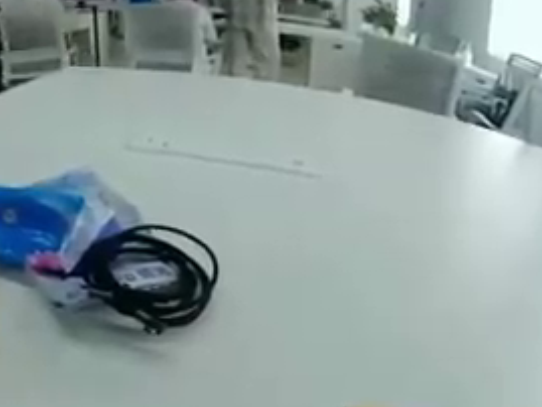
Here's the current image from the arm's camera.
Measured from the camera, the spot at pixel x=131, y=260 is 0.34 meters away.
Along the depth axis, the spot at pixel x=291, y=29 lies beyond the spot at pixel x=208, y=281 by 2.70 meters.
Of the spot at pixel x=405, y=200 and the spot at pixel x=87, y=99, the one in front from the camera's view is the spot at pixel x=405, y=200.
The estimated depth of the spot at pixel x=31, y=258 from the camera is 0.31 meters.
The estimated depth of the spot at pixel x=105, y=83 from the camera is 0.99 meters.
